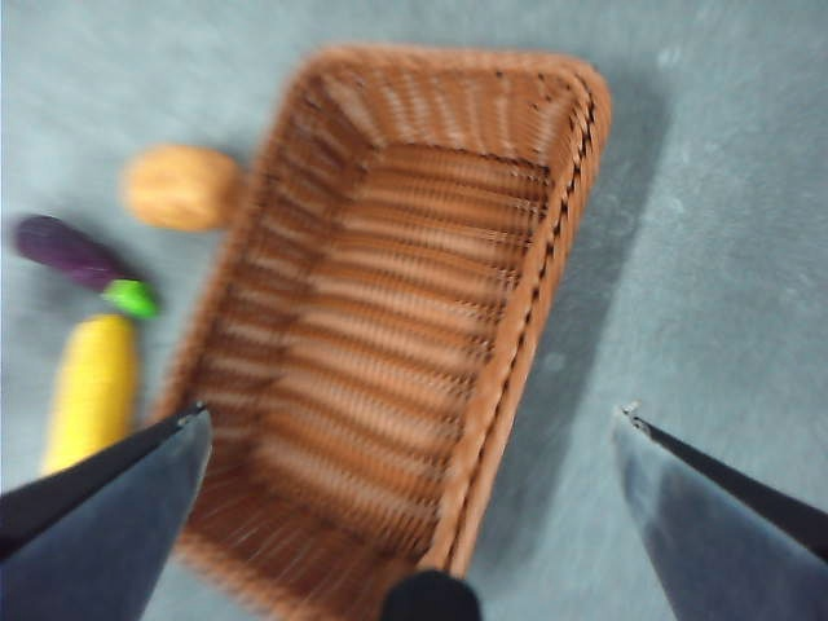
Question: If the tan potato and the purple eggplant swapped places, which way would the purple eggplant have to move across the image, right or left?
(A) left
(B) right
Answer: (B) right

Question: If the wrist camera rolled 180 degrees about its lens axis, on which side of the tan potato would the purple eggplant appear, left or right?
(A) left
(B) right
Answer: (B) right

